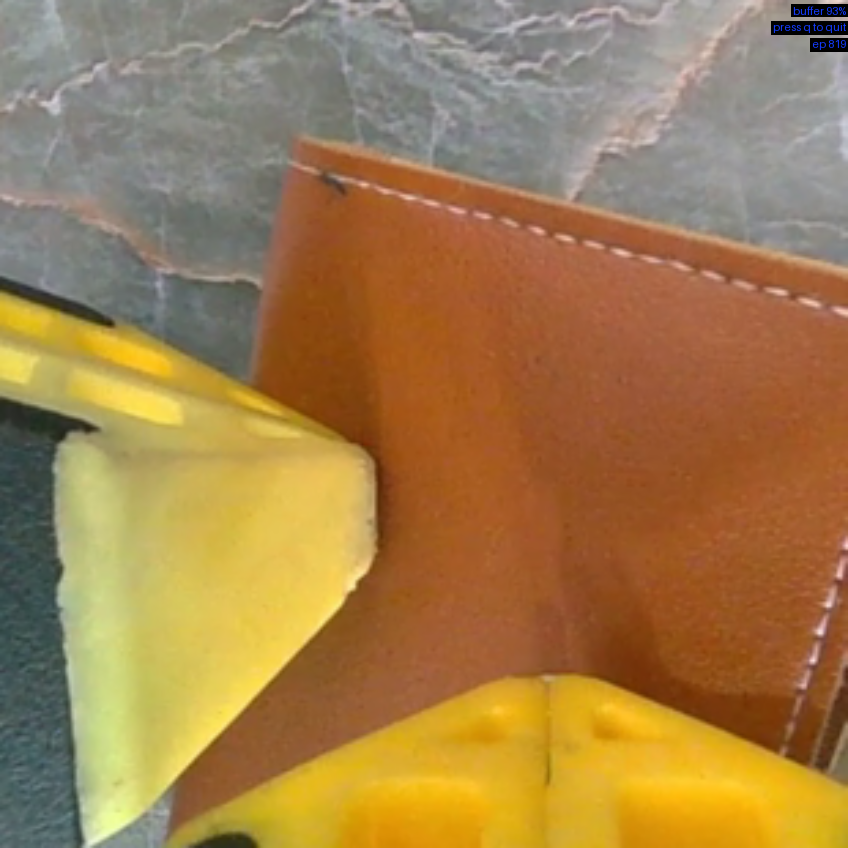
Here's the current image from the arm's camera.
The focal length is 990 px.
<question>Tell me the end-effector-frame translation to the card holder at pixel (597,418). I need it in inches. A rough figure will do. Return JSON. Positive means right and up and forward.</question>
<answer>{"right_in": 0, "up_in": 1, "forward_in": 1}</answer>
